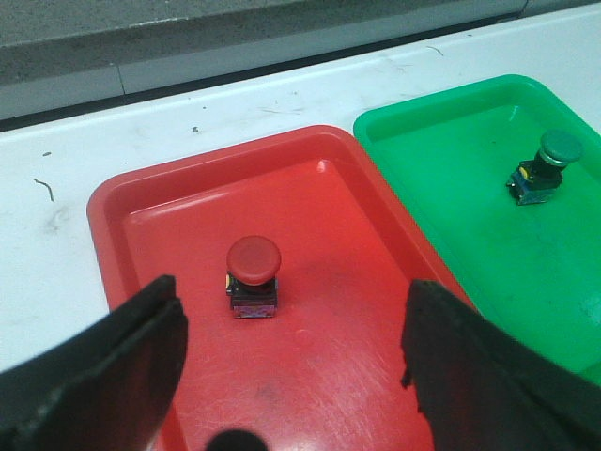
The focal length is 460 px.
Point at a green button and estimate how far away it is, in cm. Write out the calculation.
Pixel: (549, 166)
Opposite edges: (518, 204), (569, 134)
Apparent size = √((569 − 518)² + (204 − 134)²) = 87 px
Actual size ≈ 8.1 cm
Depth = focal length × actual size ÷ apparent size = 460 × 8.1 ÷ 87 = 42.8 cm
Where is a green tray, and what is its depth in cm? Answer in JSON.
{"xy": [488, 226], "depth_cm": 45.6}
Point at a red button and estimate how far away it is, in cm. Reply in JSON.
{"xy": [252, 274], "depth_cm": 31.6}
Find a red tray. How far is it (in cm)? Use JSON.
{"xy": [347, 377], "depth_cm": 35.4}
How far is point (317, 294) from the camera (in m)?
0.39
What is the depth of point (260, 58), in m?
0.55
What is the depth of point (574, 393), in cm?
6.9
